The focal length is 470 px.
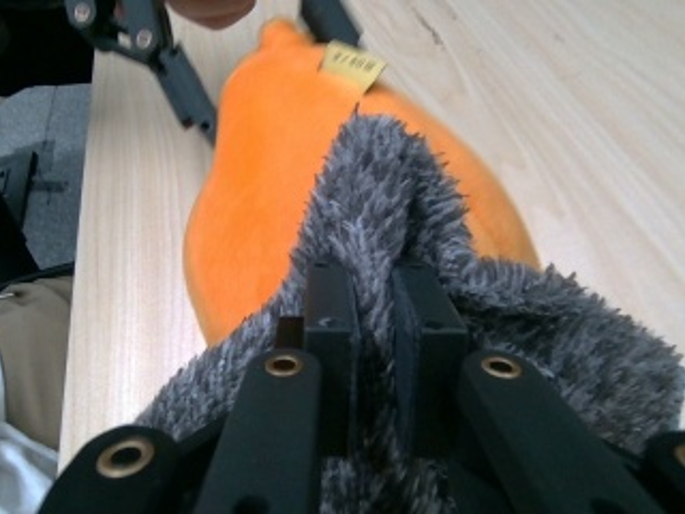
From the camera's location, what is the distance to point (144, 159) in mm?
294

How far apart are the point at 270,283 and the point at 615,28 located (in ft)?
1.188

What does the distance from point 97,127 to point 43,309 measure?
134mm

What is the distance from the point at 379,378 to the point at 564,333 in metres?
0.035

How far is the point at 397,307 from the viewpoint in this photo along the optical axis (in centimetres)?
8.3

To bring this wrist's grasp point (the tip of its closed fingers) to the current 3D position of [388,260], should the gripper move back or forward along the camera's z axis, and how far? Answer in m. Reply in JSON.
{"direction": "back", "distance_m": 0.025}

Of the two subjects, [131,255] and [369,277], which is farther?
[131,255]

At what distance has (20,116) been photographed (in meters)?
1.439

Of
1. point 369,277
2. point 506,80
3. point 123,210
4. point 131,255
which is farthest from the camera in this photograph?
point 506,80

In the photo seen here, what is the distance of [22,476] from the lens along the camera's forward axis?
0.252m

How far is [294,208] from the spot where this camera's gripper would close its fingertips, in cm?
2.4

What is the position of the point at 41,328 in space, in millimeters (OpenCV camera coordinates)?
(-206, 49, 307)

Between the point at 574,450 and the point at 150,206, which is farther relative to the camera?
the point at 150,206

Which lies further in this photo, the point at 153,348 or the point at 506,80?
the point at 506,80

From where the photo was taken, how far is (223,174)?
0.439ft

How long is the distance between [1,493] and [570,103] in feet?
1.314

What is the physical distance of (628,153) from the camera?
10.72 inches

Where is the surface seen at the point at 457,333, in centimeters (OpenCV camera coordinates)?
(1.7, 1.1, 6.9)

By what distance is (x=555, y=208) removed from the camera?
0.252 metres

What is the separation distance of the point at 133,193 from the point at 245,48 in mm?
161

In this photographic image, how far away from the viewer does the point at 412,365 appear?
0.071 meters

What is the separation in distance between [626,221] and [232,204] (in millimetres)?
211

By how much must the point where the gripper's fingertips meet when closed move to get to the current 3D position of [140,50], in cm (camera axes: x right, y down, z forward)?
(-7.3, -7.8, 4.3)

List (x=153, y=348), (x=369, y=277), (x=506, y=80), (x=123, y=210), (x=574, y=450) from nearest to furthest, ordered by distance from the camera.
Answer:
(x=574, y=450)
(x=369, y=277)
(x=153, y=348)
(x=123, y=210)
(x=506, y=80)

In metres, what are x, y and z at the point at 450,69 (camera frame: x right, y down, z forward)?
(0.075, -0.131, 0.329)

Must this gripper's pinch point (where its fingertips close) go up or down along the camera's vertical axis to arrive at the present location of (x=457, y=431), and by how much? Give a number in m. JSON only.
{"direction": "down", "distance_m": 0.019}

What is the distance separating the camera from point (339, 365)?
7.1 centimetres
